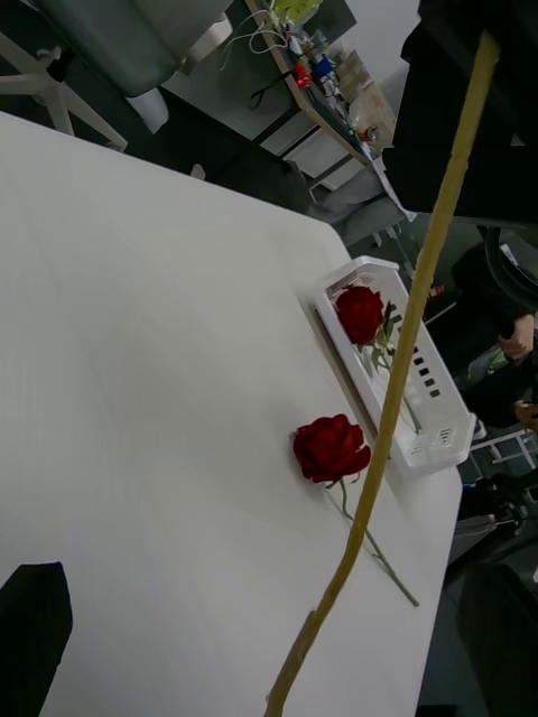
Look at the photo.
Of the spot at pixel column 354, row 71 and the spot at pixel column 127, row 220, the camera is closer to the spot at pixel column 127, row 220.
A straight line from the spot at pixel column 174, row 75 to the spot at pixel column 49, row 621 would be 288 centimeters long.
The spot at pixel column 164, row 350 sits 42 centimeters from the camera.
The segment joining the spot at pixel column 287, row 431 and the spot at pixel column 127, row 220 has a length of 30 centimeters.
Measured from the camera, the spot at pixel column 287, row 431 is 54 centimeters away.
